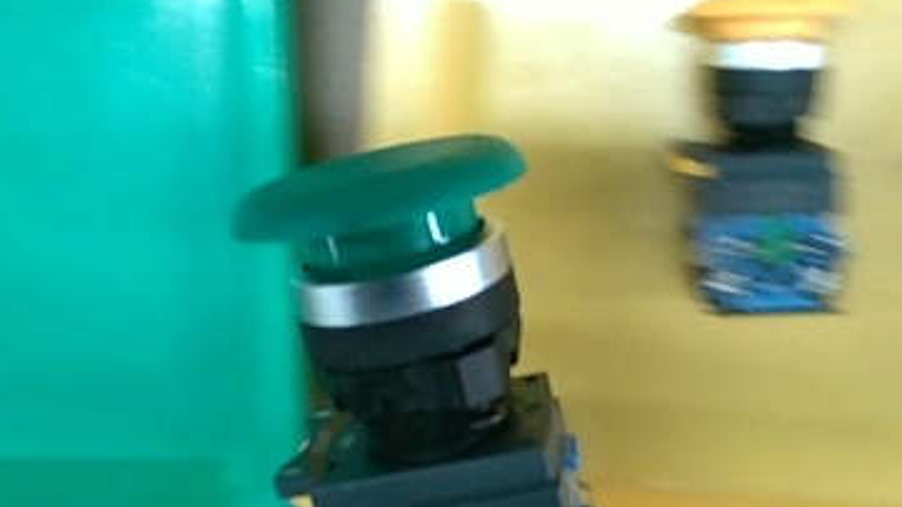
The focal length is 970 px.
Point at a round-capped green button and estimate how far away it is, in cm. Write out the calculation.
Location: (391, 208)
Endpoints: (245, 239), (497, 189)
Apparent size = √((497 - 245)² + (239 - 189)²) = 257 px
Physical size ≈ 3.4 cm
Distance = focal length · physical size / apparent size = 970 · 3.4 / 257 = 12.8 cm
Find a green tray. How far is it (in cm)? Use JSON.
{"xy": [26, 355], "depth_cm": 26.5}
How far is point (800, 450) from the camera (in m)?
0.273
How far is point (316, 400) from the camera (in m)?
0.255
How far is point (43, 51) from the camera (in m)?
0.252
